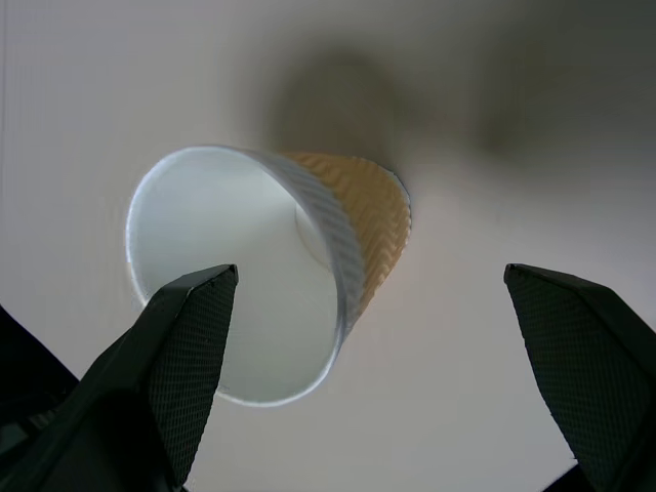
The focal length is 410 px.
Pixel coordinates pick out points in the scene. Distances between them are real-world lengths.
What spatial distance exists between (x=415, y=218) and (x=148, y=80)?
169mm

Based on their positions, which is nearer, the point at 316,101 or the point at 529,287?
the point at 529,287

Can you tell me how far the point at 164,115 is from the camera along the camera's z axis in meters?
0.23

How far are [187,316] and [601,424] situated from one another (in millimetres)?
75

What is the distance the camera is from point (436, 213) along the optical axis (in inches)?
6.78

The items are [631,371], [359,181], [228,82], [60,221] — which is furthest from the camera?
[60,221]

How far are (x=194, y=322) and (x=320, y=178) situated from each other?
60 millimetres

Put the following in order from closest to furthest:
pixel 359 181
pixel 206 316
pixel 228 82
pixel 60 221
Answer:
pixel 206 316, pixel 359 181, pixel 228 82, pixel 60 221

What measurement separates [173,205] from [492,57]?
0.12 meters

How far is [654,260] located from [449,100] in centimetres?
9.3

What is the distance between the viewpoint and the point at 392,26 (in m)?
0.16

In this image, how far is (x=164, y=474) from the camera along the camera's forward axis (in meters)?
0.07

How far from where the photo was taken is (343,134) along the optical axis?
18.1 cm

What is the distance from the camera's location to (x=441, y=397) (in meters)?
0.20

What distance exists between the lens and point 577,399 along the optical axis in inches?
2.93

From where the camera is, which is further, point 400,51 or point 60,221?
point 60,221

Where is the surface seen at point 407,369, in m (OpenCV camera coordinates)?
(0.040, 0.061, 0.203)

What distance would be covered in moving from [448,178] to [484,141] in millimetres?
20

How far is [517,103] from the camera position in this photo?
14.5 cm

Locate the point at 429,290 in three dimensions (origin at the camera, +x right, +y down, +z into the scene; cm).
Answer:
(4.6, 2.0, 18.3)

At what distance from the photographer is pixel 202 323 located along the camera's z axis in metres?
0.08

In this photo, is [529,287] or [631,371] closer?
[631,371]

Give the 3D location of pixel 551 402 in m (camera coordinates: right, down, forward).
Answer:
(0.047, 0.032, 0.083)
